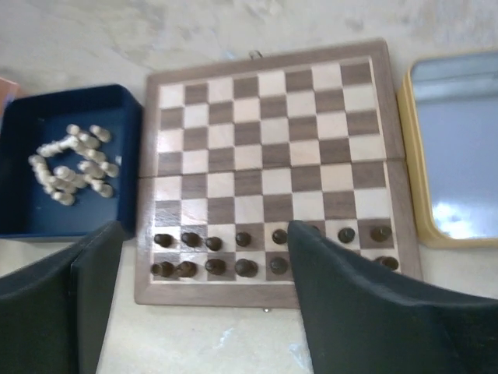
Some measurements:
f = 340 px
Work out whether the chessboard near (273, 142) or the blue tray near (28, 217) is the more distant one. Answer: blue tray
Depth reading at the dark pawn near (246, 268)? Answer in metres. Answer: 0.339
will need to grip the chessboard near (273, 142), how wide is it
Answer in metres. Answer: 0.287
